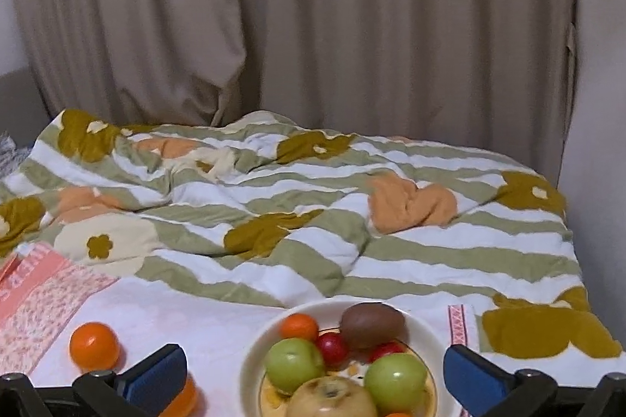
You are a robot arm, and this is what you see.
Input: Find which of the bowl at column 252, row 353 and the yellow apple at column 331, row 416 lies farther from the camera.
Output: the bowl
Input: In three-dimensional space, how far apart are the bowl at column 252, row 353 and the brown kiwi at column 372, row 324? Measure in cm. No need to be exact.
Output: 11 cm
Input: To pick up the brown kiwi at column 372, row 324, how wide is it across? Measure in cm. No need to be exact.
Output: 4 cm
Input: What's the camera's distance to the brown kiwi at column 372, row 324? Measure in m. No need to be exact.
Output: 0.37 m
